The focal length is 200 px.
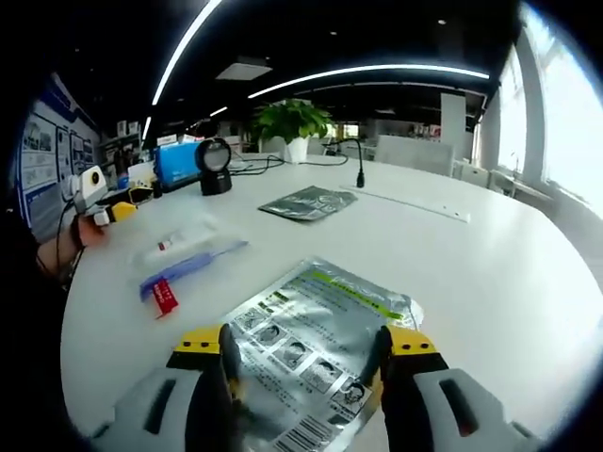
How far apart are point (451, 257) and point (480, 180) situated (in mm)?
2655

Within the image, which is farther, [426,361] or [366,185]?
[366,185]

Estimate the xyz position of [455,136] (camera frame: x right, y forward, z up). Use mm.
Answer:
(3546, 3632, 2412)

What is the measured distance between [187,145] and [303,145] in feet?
1.70

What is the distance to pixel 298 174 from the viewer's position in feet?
1.95

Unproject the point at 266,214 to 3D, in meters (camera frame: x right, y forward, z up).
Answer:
(-0.075, 0.310, 0.029)

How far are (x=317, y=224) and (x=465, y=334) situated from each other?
0.22m

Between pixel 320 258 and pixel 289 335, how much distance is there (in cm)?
9.3

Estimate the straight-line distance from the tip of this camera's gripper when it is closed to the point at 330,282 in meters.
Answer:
0.04

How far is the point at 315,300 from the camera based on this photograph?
0.14 meters

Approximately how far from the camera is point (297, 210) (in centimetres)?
31.3

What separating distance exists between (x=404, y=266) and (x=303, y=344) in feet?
0.43

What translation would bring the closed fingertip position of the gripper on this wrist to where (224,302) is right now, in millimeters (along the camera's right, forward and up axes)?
(-82, 12, 0)

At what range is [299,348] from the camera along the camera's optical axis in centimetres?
10.7

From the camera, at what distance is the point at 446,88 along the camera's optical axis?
3.00 metres

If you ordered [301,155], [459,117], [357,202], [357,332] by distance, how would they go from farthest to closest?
[459,117] > [301,155] > [357,202] > [357,332]

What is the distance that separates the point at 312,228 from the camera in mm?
265

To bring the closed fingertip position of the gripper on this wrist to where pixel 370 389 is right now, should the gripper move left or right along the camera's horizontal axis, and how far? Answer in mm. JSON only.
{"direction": "right", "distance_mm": 19}

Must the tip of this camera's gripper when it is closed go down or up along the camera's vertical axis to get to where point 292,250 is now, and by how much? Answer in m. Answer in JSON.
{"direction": "up", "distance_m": 0.035}

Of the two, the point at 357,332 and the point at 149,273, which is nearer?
the point at 357,332

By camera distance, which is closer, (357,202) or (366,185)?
(357,202)

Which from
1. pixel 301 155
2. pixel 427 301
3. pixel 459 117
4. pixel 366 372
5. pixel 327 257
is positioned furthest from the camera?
pixel 459 117

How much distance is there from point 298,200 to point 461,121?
18.038 feet

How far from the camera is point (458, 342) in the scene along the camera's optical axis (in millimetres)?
101

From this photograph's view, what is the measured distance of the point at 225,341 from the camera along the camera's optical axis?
84 mm

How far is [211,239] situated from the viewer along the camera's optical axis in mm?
225

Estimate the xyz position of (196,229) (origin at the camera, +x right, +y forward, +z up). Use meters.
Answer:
(-0.165, 0.247, 0.004)
